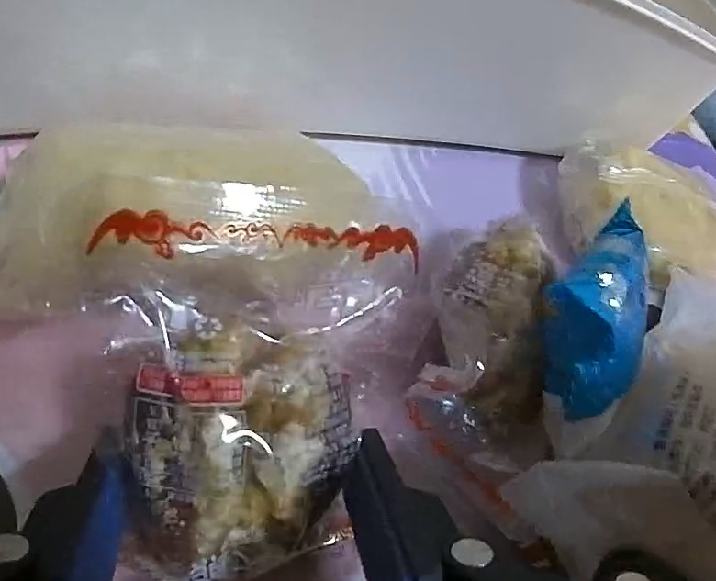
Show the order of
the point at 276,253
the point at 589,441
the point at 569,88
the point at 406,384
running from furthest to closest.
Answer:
the point at 569,88 → the point at 406,384 → the point at 589,441 → the point at 276,253

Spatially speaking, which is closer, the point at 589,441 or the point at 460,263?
the point at 589,441

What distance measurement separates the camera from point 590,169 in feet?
0.66

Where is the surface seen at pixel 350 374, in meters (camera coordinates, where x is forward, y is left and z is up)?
(0.105, 0.001, -0.016)

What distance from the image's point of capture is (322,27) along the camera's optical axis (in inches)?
5.47

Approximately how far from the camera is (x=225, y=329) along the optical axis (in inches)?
3.73

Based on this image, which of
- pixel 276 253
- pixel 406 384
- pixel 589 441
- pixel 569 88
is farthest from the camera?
pixel 569 88

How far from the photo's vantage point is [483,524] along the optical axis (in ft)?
0.45

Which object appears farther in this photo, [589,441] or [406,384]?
[406,384]

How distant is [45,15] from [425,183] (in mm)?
131

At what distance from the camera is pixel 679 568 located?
0.328 feet

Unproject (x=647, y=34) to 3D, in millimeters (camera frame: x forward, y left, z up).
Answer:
(160, -103, 84)

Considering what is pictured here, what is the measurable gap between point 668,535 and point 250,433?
0.10 meters

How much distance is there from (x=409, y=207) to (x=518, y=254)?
0.148 feet

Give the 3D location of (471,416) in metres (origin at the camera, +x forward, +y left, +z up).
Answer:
(0.137, -0.029, -0.031)

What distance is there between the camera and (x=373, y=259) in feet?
0.34

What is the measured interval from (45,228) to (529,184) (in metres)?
0.18

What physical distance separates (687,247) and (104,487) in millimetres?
210

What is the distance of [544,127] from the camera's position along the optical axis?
0.20m

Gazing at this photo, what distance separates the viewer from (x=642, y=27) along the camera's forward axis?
0.512 ft

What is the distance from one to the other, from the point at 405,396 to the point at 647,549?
0.07m

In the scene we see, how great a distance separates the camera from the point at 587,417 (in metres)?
0.13
